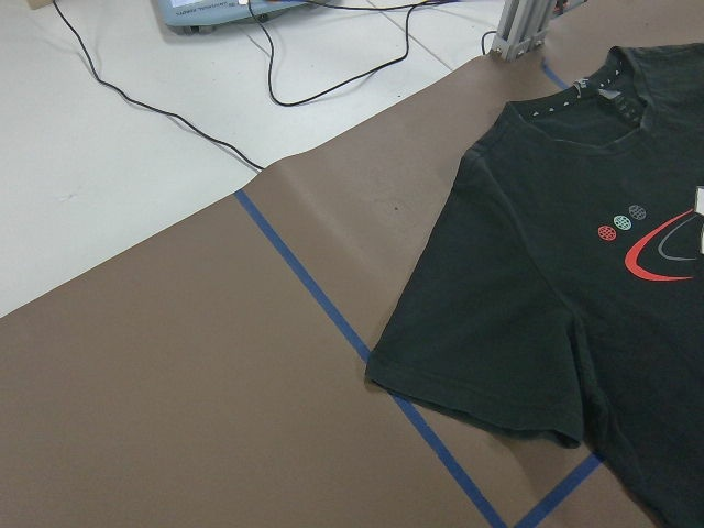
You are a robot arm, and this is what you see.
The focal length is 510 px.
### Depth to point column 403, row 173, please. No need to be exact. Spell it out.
Fifty-five centimetres

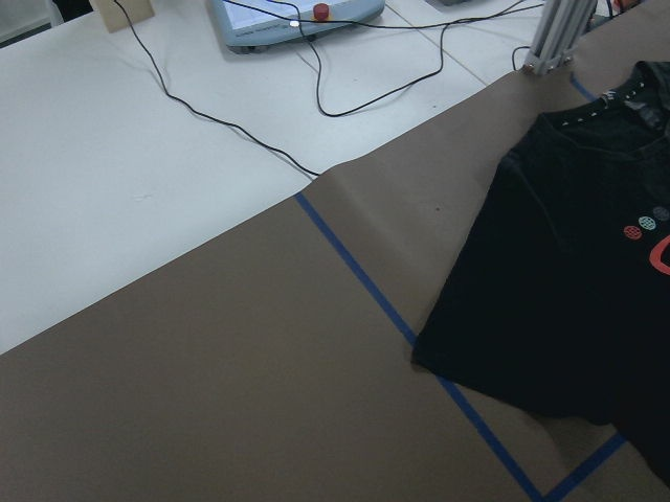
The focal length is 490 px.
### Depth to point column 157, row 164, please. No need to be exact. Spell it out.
Seventy-five centimetres

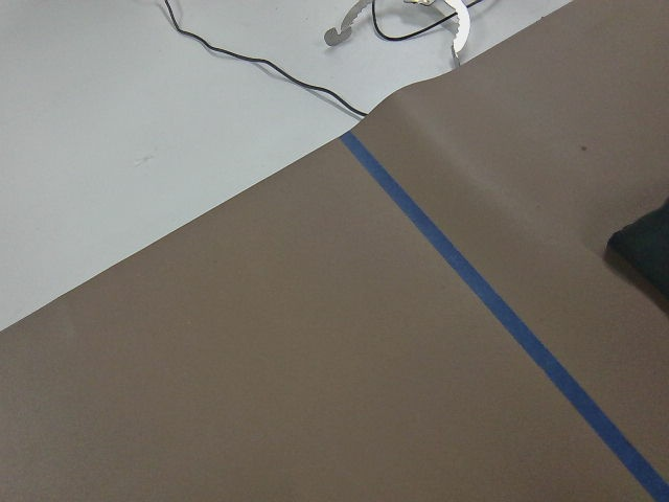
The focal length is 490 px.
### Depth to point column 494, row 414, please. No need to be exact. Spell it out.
Twenty-six centimetres

